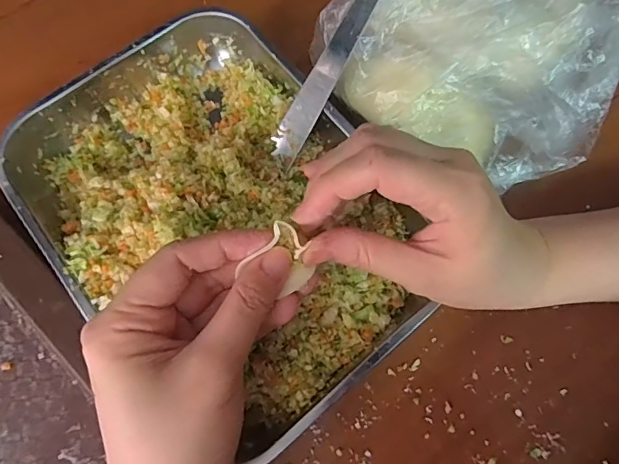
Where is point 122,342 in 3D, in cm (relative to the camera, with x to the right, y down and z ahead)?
(-7.5, 4.4, 19.6)

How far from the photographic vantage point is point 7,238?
293 mm

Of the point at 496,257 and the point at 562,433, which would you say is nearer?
the point at 496,257

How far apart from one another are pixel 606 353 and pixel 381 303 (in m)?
0.144

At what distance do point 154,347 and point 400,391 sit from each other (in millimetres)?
152

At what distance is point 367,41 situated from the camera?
0.950 feet

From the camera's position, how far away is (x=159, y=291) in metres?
0.206

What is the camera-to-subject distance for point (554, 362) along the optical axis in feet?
0.922

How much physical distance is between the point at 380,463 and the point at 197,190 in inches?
7.47

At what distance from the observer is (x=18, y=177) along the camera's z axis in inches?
11.53

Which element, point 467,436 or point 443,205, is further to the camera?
point 467,436

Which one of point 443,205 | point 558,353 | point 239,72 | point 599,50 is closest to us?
point 443,205

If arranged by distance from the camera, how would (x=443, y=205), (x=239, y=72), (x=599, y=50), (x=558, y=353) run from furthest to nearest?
(x=239, y=72)
(x=558, y=353)
(x=599, y=50)
(x=443, y=205)

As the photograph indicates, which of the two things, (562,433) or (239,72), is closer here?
(562,433)

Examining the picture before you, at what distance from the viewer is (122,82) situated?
1.040ft

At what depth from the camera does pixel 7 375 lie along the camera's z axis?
29.6 cm

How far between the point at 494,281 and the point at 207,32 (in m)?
0.256

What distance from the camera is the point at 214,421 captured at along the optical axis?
192 millimetres

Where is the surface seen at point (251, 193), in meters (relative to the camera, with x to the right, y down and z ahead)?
(-0.034, -0.024, 0.278)

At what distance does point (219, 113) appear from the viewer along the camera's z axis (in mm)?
334

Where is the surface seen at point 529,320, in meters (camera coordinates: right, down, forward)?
(0.139, 0.055, 0.287)

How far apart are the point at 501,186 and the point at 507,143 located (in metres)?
0.028

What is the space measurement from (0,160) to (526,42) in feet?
1.061
